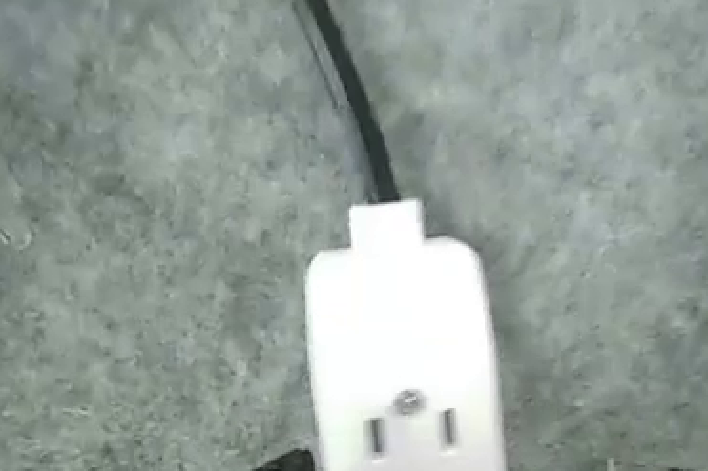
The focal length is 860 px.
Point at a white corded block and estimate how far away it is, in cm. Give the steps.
Location: (405, 388)
Endpoints: (311, 382), (497, 363)
Size in the image = √((497 − 311)² + (382 − 363)²) = 187 px
True size ≈ 2.8 cm
Distance from the camera = focal length × true size ÷ size in the image = 860 × 2.8 ÷ 187 = 12.9 cm
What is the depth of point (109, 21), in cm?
14.2
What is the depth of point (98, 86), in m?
0.144
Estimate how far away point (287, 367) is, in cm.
15.8
